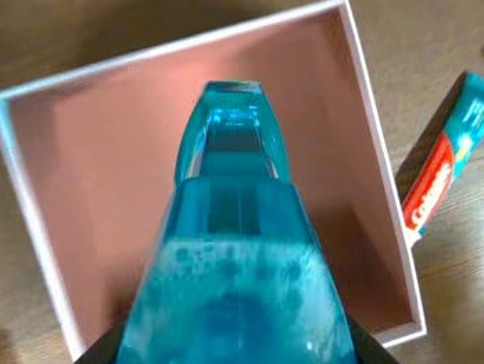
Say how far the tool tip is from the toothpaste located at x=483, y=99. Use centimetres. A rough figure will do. 31 centimetres
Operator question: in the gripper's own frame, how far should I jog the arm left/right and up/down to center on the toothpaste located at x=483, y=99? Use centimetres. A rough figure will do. right by 18 centimetres, down by 2 centimetres
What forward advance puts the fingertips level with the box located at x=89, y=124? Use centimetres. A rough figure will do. 24 centimetres
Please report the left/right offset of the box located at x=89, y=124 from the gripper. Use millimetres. left by 109 millimetres
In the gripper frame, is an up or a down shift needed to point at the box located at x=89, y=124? down
